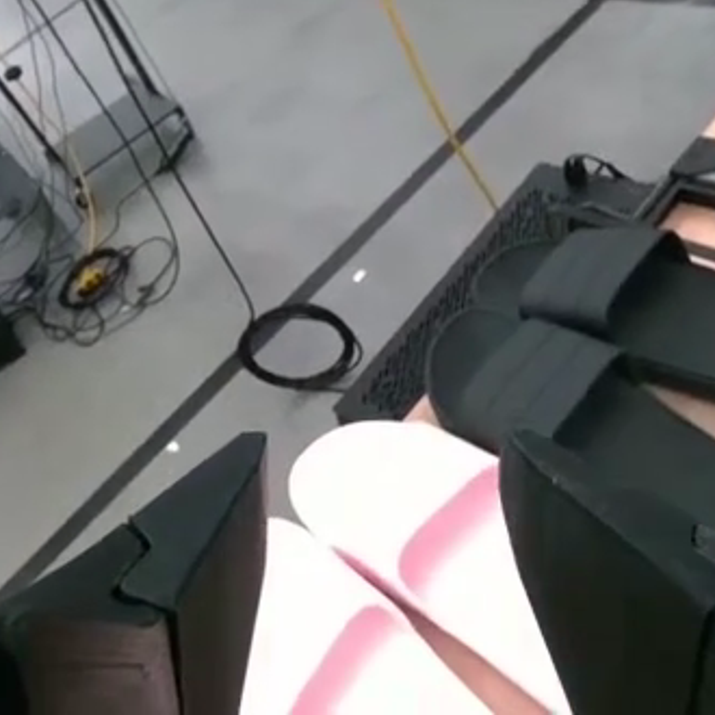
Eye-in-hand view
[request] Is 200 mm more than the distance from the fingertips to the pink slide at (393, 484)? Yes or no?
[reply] no
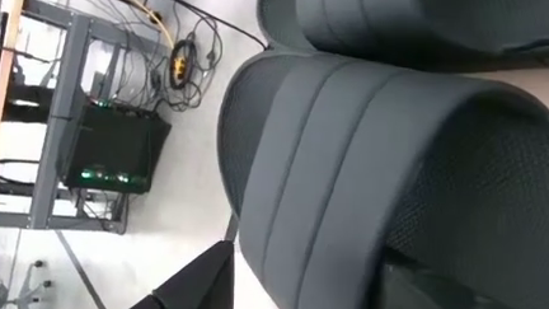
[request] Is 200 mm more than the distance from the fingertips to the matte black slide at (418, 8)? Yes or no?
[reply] yes
